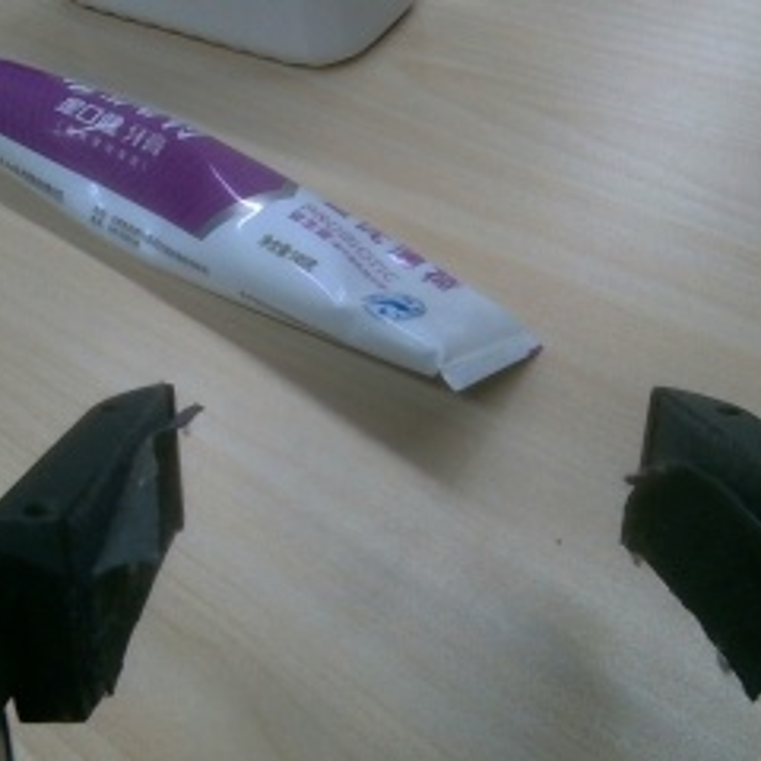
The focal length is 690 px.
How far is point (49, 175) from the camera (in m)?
0.19
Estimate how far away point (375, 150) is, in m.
0.21
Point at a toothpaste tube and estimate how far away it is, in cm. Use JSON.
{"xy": [160, 188], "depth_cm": 17.0}
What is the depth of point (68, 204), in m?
0.19
